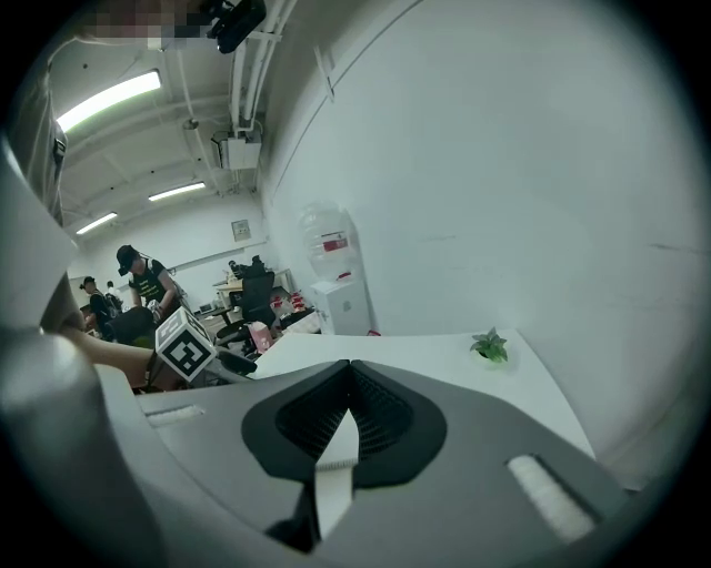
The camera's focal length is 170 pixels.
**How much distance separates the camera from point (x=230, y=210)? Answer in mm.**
3714 millimeters

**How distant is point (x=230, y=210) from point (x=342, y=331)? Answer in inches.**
187.6 inches

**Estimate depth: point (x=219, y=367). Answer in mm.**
205 millimeters

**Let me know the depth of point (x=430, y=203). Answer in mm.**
557 millimeters

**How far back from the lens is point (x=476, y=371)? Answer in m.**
0.332 meters

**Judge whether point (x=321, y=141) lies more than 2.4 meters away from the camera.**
no

